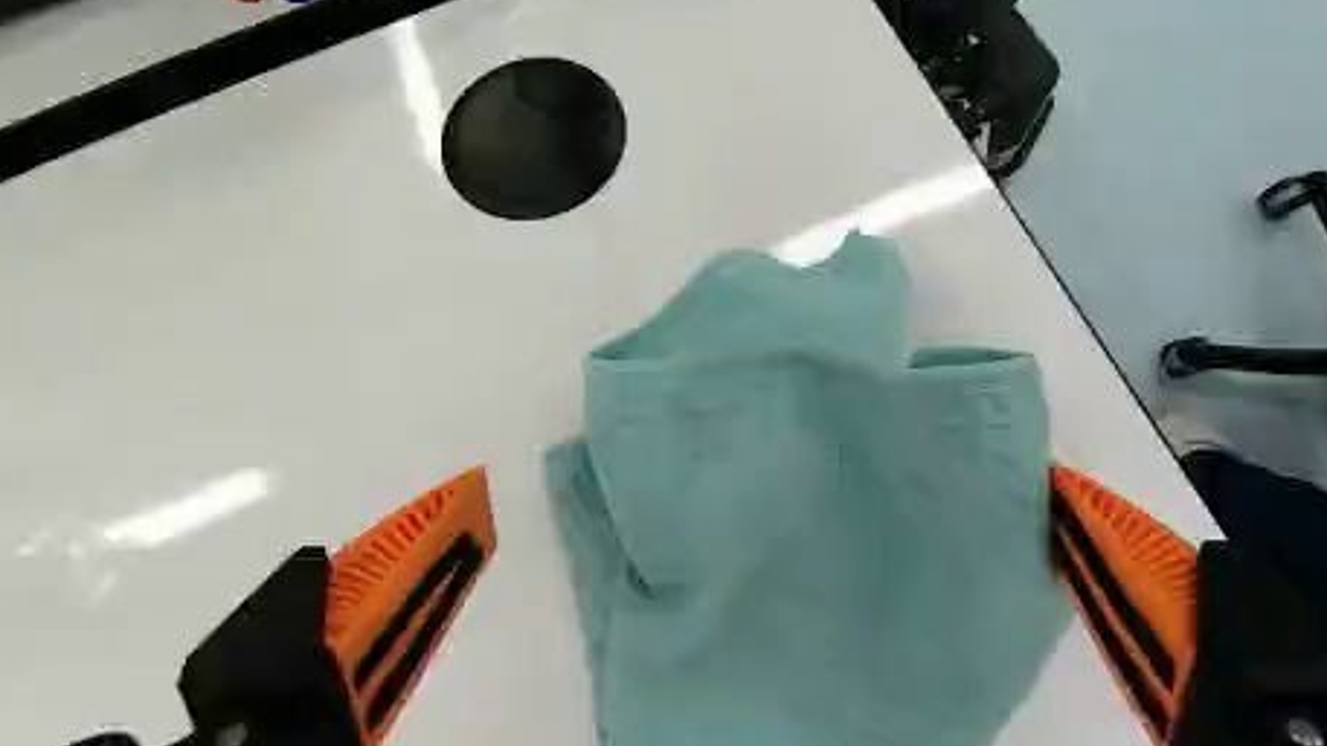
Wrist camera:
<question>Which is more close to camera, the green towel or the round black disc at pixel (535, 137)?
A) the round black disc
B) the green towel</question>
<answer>B)</answer>
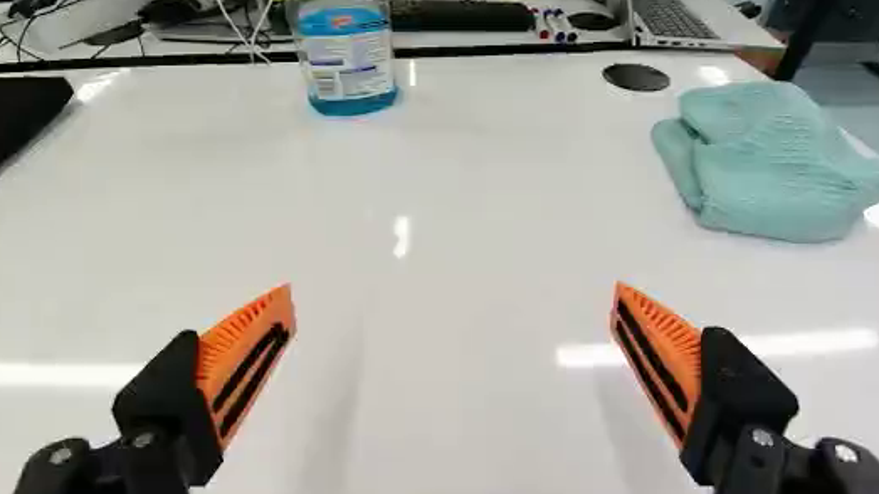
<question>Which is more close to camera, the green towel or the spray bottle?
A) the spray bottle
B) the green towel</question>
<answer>B)</answer>
